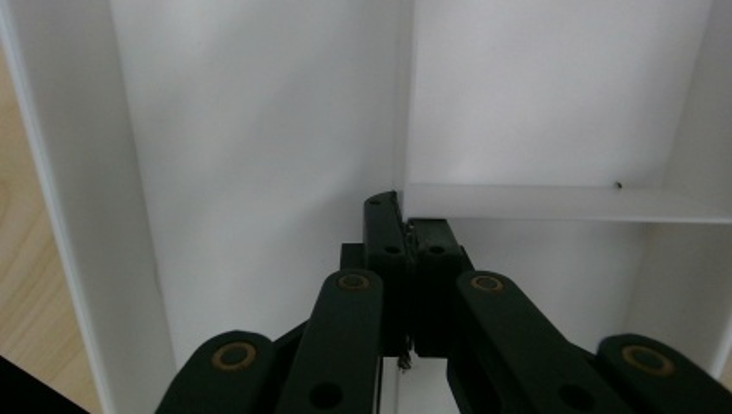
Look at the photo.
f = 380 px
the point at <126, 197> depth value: 9 centimetres
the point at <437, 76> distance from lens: 10 centimetres
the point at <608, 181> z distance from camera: 9 centimetres
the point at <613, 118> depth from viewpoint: 10 centimetres
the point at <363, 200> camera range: 10 centimetres
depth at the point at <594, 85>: 10 centimetres
